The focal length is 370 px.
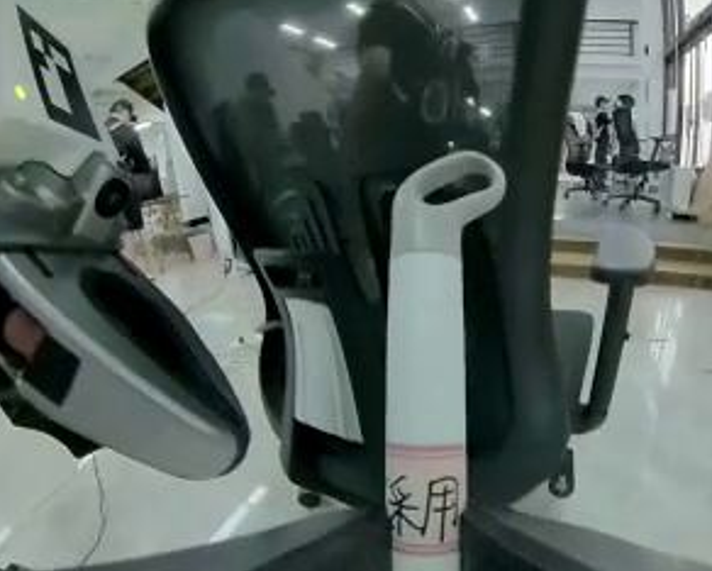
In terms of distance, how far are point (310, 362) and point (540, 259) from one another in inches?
10.56

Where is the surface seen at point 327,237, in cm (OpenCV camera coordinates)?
(-2.7, -4.5, 35.2)

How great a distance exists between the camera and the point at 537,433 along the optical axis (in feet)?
1.07

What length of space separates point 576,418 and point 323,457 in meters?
0.41

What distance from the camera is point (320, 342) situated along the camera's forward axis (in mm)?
397

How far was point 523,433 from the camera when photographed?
32.9cm

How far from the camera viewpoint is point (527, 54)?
22.0 centimetres

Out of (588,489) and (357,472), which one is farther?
(588,489)

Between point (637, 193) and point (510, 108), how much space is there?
414.8 cm

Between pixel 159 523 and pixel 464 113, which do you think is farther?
pixel 159 523

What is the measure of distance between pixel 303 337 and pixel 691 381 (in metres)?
1.43

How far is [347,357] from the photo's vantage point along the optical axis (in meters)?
0.38

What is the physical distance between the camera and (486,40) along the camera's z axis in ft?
0.76

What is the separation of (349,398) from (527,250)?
24.0 centimetres

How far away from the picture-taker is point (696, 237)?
203.3 cm

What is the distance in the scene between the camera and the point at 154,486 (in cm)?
102.2

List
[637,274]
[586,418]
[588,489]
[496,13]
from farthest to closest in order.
[588,489]
[586,418]
[637,274]
[496,13]

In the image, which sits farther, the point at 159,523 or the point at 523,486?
the point at 159,523

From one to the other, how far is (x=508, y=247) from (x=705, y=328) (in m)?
1.86

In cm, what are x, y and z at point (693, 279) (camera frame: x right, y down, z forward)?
(213.2, -8.8, 172.8)

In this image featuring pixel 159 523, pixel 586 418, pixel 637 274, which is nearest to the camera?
pixel 637 274

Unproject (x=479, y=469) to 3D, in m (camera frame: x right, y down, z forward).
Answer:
(0.126, 0.199, 0.347)

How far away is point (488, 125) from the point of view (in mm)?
254
